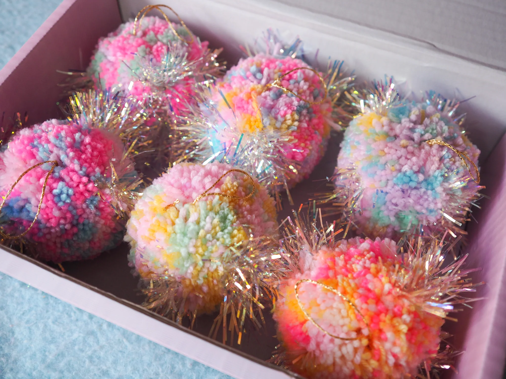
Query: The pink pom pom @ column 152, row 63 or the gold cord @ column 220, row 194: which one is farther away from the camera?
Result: the pink pom pom
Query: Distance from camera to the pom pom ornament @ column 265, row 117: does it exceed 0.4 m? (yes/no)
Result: no
